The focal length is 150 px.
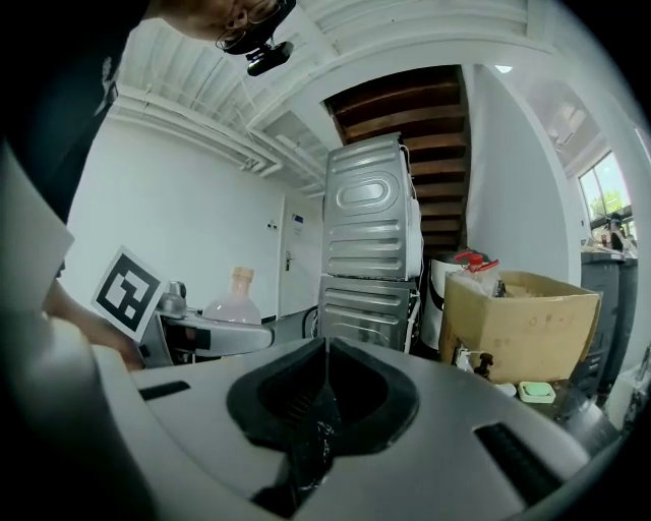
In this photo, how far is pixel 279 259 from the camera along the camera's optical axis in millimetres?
2348

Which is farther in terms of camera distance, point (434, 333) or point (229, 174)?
point (229, 174)

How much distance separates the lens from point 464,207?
1.412 m

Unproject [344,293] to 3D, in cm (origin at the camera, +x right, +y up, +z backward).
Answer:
(9.2, -17.0, -82.1)

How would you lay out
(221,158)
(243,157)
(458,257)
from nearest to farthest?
1. (458,257)
2. (221,158)
3. (243,157)

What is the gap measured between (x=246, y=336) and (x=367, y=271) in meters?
0.686

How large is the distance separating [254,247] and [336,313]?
163.5cm

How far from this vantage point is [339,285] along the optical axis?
840 mm

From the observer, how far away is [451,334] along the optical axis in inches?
20.00

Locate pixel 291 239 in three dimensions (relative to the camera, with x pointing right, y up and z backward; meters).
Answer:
(-0.607, 0.383, -2.554)

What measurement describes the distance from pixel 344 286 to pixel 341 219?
0.374m

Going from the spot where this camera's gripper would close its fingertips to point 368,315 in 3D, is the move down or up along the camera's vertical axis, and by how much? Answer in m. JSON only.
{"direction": "down", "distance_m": 0.219}

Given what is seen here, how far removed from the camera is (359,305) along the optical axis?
772 millimetres

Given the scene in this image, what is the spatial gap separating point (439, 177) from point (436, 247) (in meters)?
1.028

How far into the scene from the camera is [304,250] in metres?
2.813

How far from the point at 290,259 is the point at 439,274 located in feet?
6.919

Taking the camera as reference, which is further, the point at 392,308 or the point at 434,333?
the point at 434,333

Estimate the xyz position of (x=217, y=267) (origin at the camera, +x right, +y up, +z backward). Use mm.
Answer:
(-1287, -57, -1581)

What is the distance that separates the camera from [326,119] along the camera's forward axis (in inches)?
46.94

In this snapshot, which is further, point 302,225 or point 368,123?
point 302,225

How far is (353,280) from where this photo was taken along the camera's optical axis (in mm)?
798

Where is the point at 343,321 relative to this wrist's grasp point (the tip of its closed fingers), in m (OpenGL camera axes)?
(0.095, -0.270, -0.707)

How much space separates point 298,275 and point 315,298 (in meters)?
0.704

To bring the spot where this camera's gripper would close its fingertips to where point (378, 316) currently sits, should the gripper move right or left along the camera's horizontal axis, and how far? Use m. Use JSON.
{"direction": "right", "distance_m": 0.261}

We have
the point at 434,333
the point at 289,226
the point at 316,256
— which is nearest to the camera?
the point at 434,333

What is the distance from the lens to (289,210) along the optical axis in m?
2.497

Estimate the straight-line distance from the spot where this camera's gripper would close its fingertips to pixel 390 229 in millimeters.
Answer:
707
